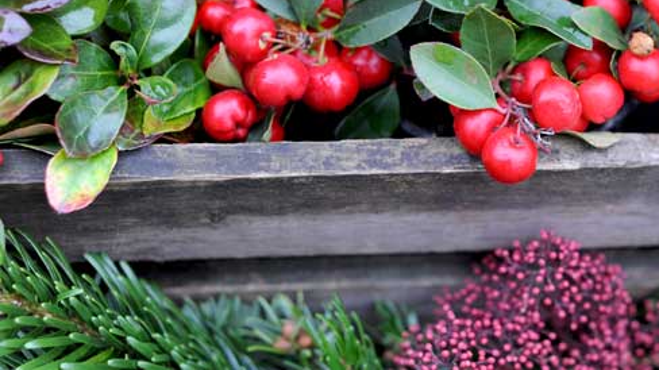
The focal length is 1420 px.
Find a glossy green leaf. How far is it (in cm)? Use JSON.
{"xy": [453, 76], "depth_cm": 29.1}
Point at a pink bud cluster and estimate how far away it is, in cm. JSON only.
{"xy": [548, 316], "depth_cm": 32.2}
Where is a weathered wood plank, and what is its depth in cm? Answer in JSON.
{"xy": [443, 272], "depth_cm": 34.6}
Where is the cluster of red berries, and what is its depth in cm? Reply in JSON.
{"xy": [592, 65], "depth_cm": 31.1}
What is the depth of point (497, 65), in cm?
29.9
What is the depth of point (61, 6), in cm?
29.5
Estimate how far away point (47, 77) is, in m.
0.293
